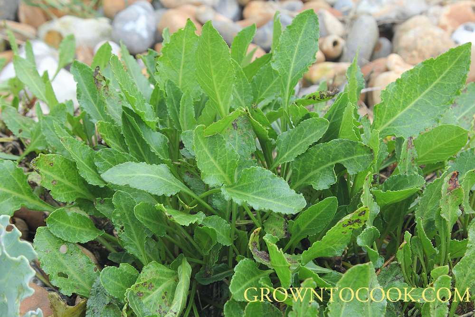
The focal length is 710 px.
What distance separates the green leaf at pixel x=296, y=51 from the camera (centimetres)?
45.0 cm
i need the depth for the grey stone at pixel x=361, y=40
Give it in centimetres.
73.8 cm
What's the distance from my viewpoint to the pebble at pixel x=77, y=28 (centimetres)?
77.9 cm
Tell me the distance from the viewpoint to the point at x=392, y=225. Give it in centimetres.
44.6 cm
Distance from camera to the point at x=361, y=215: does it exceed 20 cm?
Yes
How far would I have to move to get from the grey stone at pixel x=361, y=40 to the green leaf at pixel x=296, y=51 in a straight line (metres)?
0.307 m
